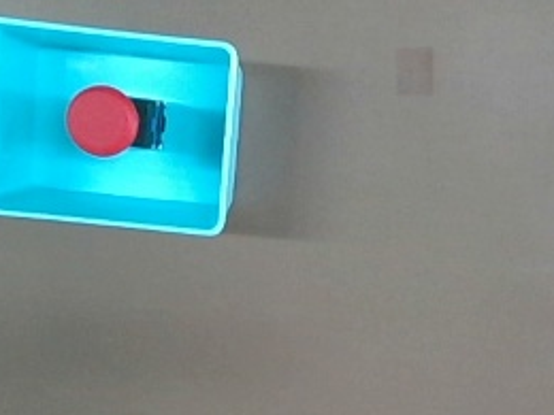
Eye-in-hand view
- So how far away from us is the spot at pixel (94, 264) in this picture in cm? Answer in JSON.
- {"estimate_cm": 56.7}
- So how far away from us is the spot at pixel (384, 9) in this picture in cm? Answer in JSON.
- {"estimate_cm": 53.0}
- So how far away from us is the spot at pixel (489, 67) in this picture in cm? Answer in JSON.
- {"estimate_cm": 52.6}
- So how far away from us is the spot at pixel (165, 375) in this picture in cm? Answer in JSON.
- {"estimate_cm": 57.0}
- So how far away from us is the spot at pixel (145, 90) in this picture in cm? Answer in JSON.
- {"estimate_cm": 55.0}
